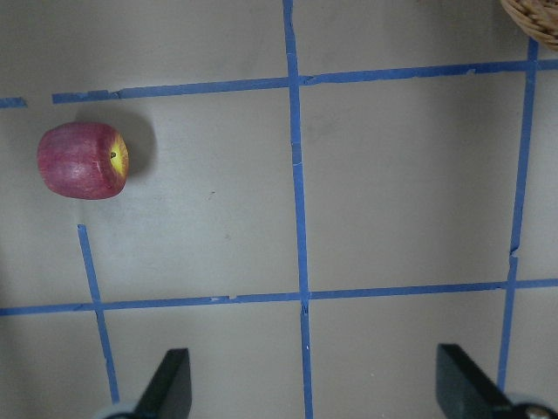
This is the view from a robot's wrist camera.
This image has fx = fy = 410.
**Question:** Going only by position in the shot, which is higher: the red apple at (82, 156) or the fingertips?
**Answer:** the red apple at (82, 156)

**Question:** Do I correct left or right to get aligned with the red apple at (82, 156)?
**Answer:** left

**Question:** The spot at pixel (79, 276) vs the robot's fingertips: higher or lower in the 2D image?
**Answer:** higher

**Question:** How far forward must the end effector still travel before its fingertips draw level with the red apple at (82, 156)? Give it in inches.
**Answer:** 8.6

